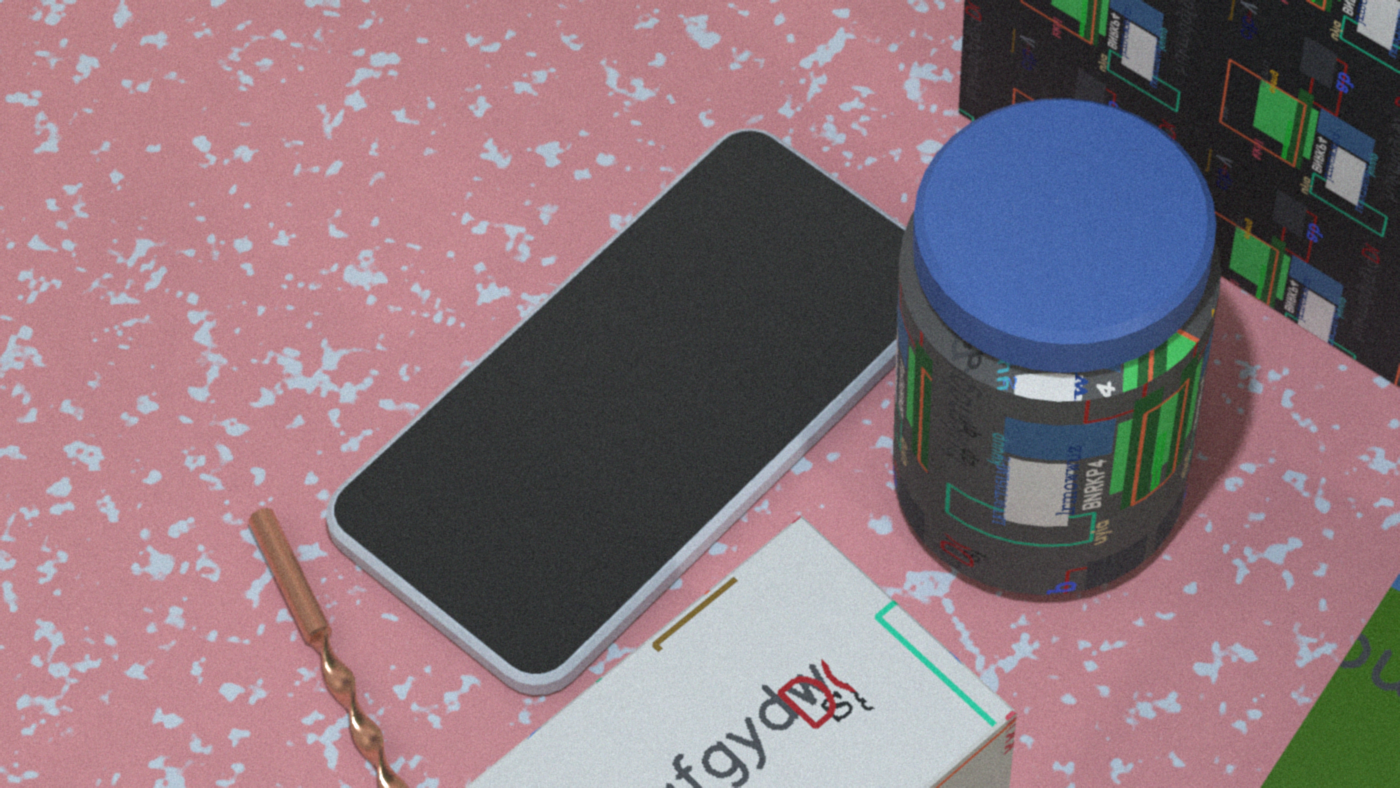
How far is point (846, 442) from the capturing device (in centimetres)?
87.7

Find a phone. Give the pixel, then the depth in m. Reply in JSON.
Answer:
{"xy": [632, 412], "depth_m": 0.873}

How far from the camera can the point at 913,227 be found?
0.78 m

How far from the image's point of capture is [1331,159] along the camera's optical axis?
32.79 inches

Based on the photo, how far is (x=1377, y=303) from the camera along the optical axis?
33.90 inches

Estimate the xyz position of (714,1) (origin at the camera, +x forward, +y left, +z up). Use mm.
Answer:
(951, -4, 103)

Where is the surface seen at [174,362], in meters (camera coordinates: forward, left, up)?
(0.895, 0.130, 0.008)

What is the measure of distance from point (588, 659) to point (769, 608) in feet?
0.28

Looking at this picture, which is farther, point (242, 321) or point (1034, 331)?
point (242, 321)

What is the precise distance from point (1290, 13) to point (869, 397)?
5.79 inches

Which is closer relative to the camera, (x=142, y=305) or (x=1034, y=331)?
(x=1034, y=331)

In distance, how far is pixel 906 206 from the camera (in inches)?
35.98

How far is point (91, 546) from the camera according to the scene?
2.844ft

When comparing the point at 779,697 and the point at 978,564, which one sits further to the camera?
the point at 978,564

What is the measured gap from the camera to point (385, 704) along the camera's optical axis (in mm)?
842

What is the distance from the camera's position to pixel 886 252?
89.6cm

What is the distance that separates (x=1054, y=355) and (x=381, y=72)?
9.78 inches

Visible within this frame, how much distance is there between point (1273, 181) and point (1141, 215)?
0.294ft
